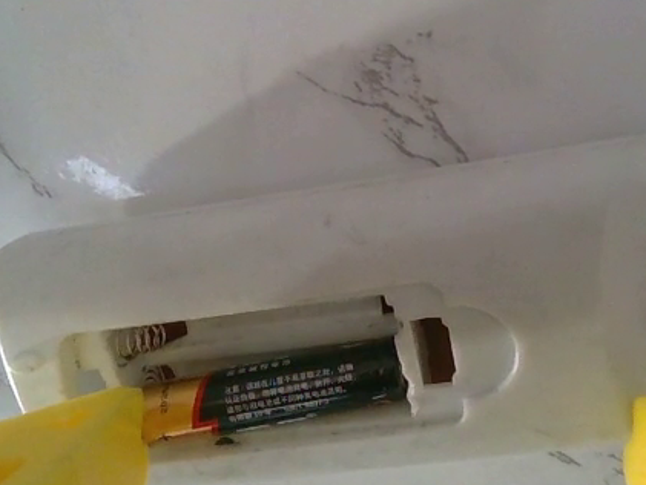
**To slide the white remote control toward the centre of the photo, which side of it should I push, left or right?**
right

**To bring the batteries toward the white remote control, should the gripper drag it rightward in the image?**
yes

